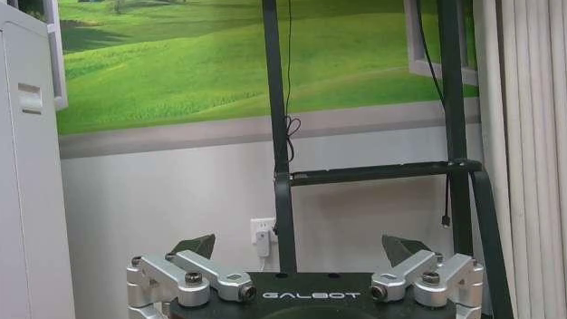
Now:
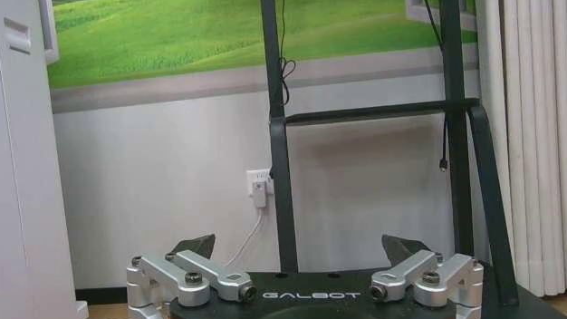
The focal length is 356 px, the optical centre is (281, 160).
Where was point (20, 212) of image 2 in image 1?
[28, 274]
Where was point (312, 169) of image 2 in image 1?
[315, 219]
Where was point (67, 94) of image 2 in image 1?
[75, 140]
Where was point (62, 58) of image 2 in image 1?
[71, 105]
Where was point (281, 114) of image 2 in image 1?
[286, 170]
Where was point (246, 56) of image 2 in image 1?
[252, 106]
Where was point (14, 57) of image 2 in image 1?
[26, 119]
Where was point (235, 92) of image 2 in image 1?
[240, 142]
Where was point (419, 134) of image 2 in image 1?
[422, 185]
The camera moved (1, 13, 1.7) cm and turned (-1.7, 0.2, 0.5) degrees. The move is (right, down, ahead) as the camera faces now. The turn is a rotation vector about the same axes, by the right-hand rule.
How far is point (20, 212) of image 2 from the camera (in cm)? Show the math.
Match in image 1: (28, 274)
Lens distortion: small
With the camera's turn undone = (28, 274) rotated by (1.7, -0.2, -0.5) degrees = (29, 265)
Disparity in y = 265 − 212 = 53 px
Pixels from centre = 265 − 160 = 105 px
Depth = (focal length × move down − pixels from centre × move ahead) ÷ disparity = (356 × 13 − 105 × 1.7) ÷ 53 = (4628 − 178.5) ÷ 53 = 4449.5 ÷ 53 = 84.0 cm
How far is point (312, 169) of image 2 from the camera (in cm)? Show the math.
Match in image 1: (315, 219)
Lens distortion: small
With the camera's turn undone = (315, 219) rotated by (1.7, -0.2, -0.5) degrees = (314, 208)
Disparity in y = 208 − 169 = 39 px
Pixels from centre = 208 − 160 = 48 px
Depth = (focal length × move down − pixels from centre × move ahead) ÷ disparity = (356 × 13 − 48 × 1.7) ÷ 39 = (4628 − 81.6) ÷ 39 = 4546.4 ÷ 39 = 116.6 cm
